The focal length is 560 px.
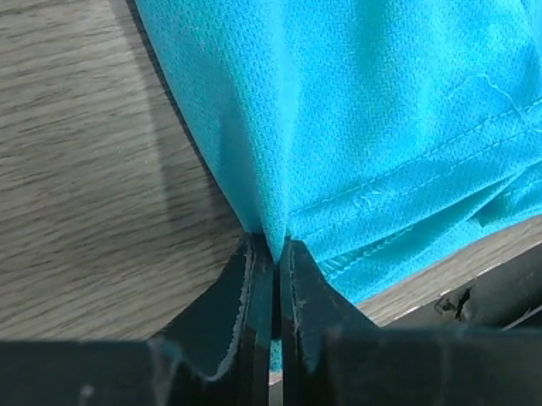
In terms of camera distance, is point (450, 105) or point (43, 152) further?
point (450, 105)

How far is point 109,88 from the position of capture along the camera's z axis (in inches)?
5.25

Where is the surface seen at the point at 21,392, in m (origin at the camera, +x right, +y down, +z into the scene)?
(-0.014, 0.011, 0.033)

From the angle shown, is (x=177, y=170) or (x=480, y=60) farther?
(x=480, y=60)

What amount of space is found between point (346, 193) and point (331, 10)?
5.1 cm

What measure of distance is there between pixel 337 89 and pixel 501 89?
0.06m

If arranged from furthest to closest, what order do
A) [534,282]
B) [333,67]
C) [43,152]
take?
[534,282], [333,67], [43,152]

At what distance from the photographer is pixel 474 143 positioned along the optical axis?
172mm

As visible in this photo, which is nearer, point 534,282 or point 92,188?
point 92,188

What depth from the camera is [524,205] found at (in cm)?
19.1

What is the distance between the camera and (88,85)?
0.13 meters

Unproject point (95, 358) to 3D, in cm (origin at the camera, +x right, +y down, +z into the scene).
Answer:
(-1.1, 0.9, 3.4)

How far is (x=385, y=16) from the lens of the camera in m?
0.15

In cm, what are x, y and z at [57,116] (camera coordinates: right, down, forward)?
(-5.0, -2.0, 12.9)

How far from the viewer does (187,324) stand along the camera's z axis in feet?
0.29

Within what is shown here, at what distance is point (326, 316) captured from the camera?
0.09m

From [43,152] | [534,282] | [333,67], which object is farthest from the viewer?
[534,282]

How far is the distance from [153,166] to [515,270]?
0.579ft

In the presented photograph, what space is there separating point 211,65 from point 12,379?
0.10 meters

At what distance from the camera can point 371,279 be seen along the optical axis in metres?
0.17

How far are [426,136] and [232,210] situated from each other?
0.06 meters

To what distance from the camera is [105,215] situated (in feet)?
0.46

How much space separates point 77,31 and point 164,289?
6.9 cm
